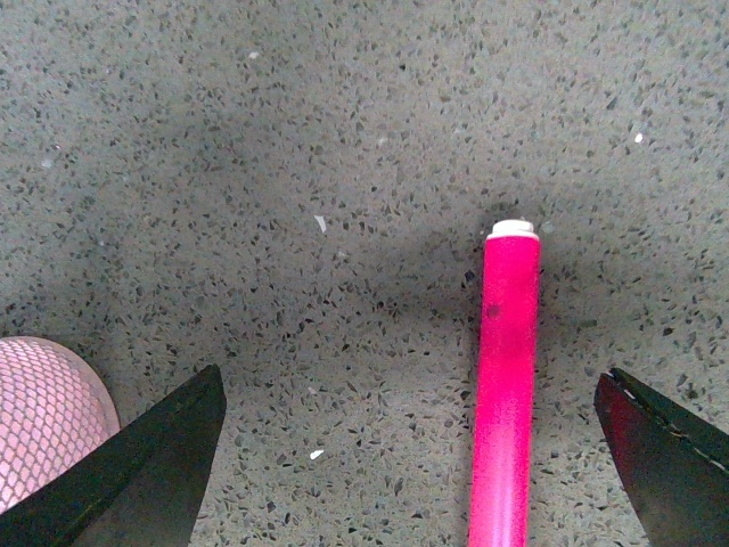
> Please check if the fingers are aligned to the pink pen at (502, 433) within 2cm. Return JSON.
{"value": false}
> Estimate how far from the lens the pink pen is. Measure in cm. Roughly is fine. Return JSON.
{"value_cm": 12}
